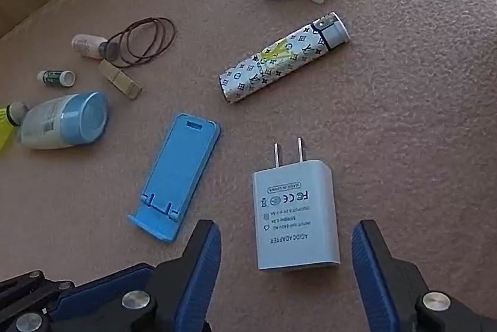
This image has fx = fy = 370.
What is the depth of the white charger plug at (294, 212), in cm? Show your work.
True size: about 4.6 cm
Edge pixels: (292, 164), (298, 268)
Size in pixels = sqrt((298 - 292)^2 + (268 - 164)^2) = 104 px
Depth = focal length * true size / size in pixels = 370 * 4.6 / 104 = 16.4 cm
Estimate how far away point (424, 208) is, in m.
0.158
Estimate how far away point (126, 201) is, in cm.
23.4
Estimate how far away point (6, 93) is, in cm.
41.5
